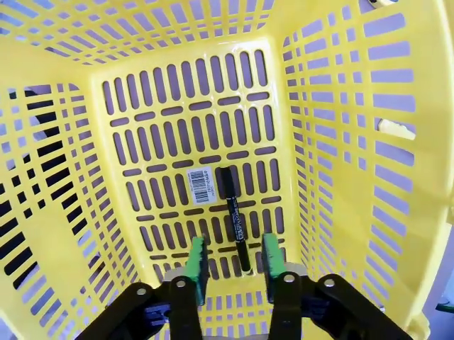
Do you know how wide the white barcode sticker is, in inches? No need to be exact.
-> 1 inch
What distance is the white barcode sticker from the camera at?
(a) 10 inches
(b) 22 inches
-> (a)
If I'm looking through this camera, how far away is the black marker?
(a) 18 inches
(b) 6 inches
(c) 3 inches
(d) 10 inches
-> (d)
